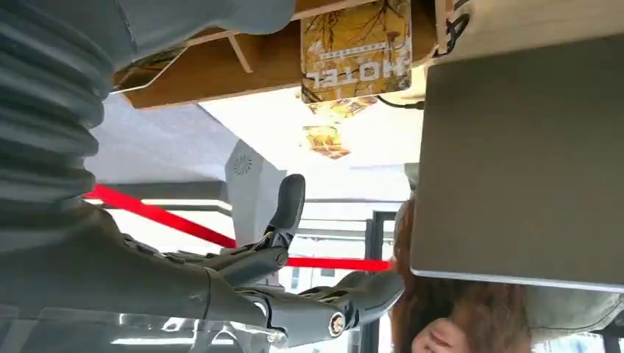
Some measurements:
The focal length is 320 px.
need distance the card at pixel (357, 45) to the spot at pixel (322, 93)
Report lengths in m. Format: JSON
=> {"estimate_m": 0.03}
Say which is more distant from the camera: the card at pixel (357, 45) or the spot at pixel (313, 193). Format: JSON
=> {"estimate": "spot at pixel (313, 193)"}
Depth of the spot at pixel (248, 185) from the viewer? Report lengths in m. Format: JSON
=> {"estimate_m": 1.35}
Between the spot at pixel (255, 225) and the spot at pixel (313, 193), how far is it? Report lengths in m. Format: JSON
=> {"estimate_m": 2.34}
